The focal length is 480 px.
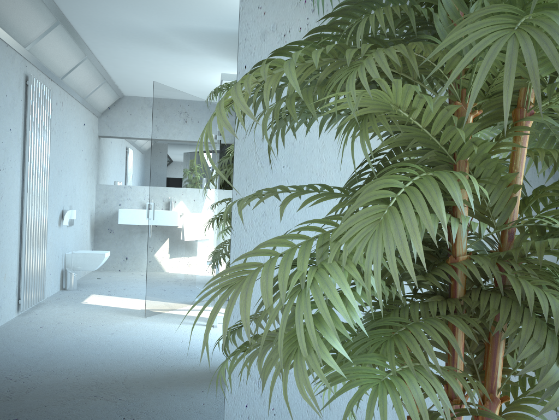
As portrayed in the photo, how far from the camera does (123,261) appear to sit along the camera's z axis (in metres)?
1.82

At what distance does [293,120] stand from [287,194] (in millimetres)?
817

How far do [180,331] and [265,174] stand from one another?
27.0 inches

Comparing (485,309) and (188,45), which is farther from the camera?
(188,45)

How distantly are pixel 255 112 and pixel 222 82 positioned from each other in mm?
922

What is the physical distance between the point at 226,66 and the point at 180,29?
0.73 ft

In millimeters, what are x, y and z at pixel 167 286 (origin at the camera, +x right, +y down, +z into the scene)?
(-427, 291, 1850)

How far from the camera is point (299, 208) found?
31.9 inches

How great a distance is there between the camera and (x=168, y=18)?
1.84m

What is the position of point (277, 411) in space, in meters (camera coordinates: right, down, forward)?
(-0.01, 0.79, 1.90)

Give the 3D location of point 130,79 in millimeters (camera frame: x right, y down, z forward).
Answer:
(-559, -492, 1821)

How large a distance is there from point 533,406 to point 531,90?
1.76 meters

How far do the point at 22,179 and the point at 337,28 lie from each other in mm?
1310

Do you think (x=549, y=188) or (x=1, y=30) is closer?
(x=549, y=188)

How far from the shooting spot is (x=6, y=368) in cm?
177

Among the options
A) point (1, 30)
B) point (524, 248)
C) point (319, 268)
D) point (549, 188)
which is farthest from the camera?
point (1, 30)

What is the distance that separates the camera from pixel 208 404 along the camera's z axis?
188 centimetres

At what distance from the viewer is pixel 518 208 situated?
83 cm

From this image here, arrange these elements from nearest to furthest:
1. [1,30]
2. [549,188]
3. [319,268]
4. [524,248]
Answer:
1. [319,268]
2. [524,248]
3. [549,188]
4. [1,30]

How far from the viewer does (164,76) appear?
6.03 feet

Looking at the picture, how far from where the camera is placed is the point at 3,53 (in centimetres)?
175

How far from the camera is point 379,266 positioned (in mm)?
625

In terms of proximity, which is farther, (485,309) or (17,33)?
(17,33)
